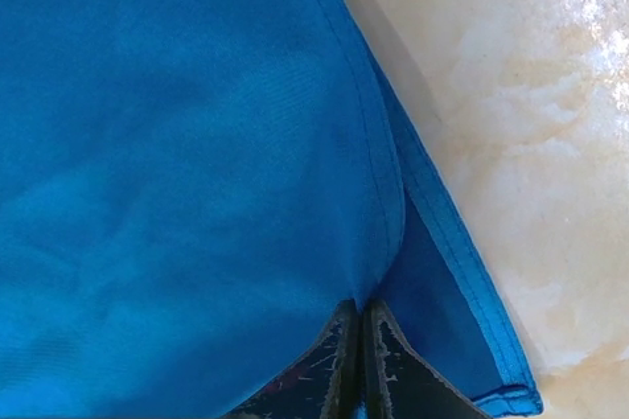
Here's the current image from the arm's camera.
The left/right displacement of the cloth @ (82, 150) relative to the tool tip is 0.076 m to the left.
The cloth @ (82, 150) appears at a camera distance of 0.154 m.
